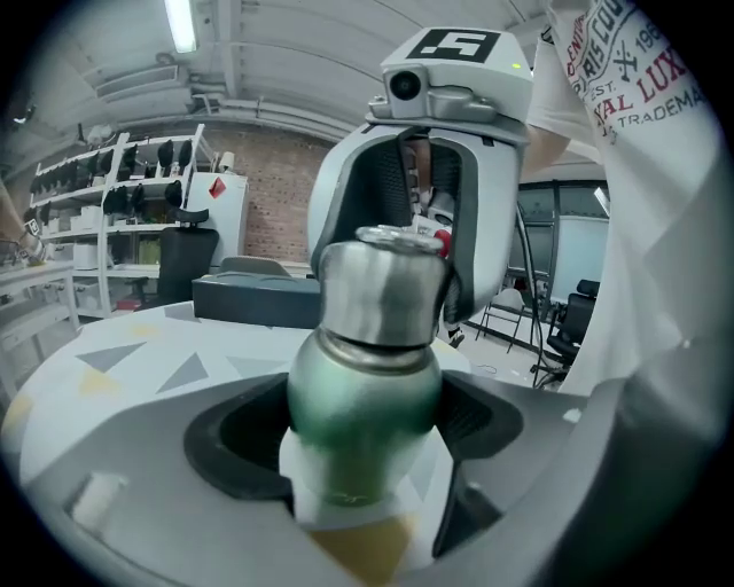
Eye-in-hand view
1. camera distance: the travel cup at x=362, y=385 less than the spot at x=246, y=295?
Yes.
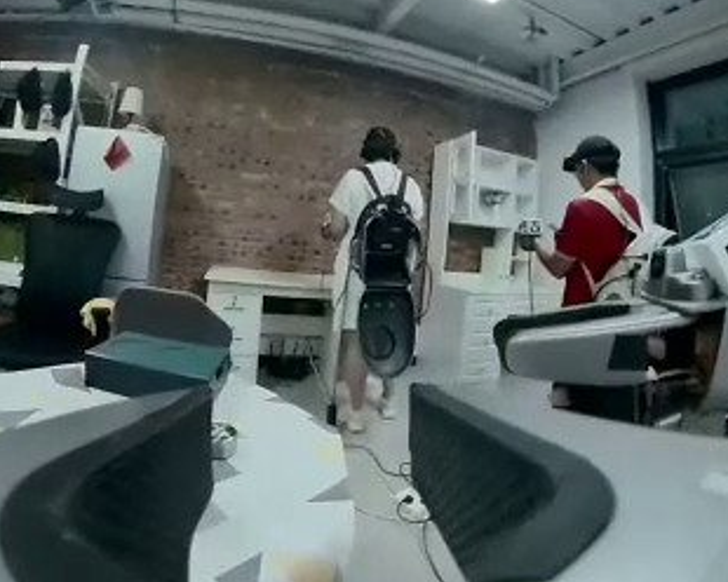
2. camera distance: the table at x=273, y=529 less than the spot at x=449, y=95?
Yes.
